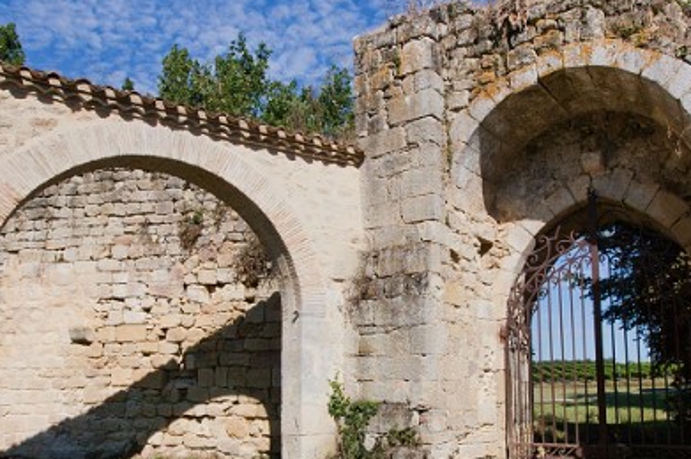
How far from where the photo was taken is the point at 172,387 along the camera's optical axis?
983cm

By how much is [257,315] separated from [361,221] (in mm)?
2784

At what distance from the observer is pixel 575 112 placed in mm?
7251

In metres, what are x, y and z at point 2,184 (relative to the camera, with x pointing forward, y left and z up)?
(6.03, 2.83, 0.34)

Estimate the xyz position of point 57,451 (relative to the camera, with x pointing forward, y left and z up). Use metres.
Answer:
(10.04, 4.18, -3.25)

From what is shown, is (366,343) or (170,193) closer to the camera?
(366,343)

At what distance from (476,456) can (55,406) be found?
656cm

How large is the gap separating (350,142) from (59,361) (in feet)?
19.1

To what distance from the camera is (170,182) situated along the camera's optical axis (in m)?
10.6

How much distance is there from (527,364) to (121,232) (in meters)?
6.46

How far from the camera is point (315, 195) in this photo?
732cm

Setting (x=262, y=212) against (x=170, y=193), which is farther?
(x=170, y=193)

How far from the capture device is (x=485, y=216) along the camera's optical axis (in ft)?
24.8

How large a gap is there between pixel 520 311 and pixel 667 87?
2.67 meters

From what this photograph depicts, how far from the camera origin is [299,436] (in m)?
6.80

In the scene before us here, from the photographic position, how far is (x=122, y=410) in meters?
10.00

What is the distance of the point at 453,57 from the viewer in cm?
736

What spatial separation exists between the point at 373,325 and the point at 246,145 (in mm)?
2212

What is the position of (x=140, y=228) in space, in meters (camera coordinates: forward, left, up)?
(10.62, 3.03, -0.03)

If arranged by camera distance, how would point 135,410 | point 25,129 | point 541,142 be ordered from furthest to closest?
point 135,410 → point 541,142 → point 25,129

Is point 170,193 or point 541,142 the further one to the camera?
point 170,193

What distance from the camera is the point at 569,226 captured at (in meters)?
7.57

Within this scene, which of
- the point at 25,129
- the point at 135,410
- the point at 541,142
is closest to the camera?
the point at 25,129
